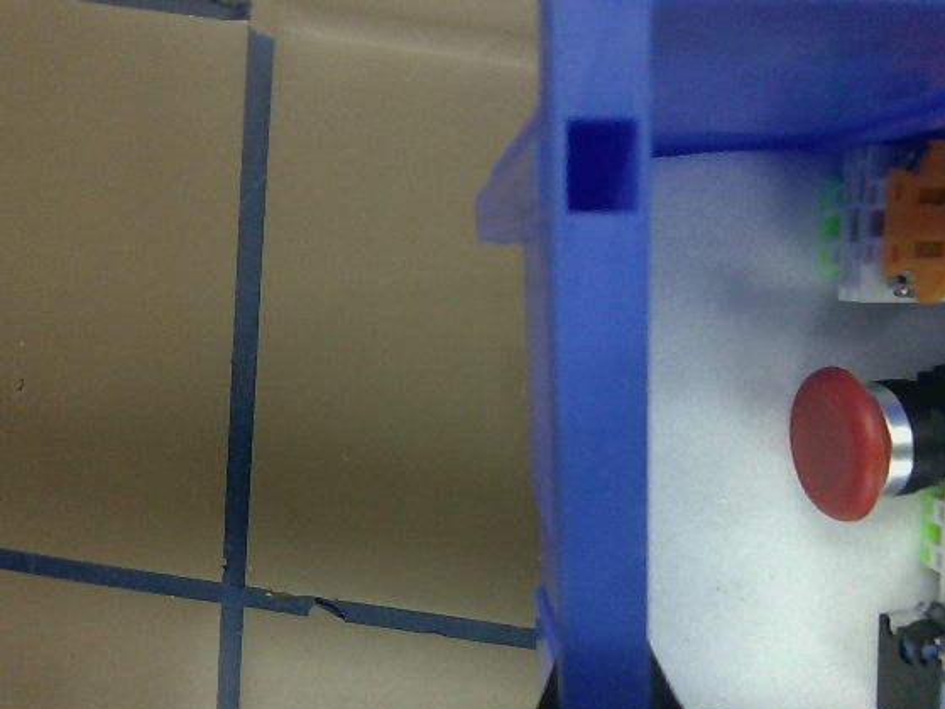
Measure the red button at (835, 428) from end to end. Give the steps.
Actual size ≈ 4.7 cm
Endpoints: (821, 369), (858, 518)
Size in pixels = √((858 - 821)² + (518 - 369)²) = 154 px
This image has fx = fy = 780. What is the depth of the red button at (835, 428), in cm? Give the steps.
Distance = focal length · actual size / size in pixels = 780 · 4.7 / 154 = 23.8 cm
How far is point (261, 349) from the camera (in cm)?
31.2
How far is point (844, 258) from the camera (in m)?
0.243
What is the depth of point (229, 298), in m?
0.309
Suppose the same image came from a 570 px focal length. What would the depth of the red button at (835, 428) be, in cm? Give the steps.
Distance = focal length · actual size / size in pixels = 570 · 4.7 / 154 = 17.4 cm
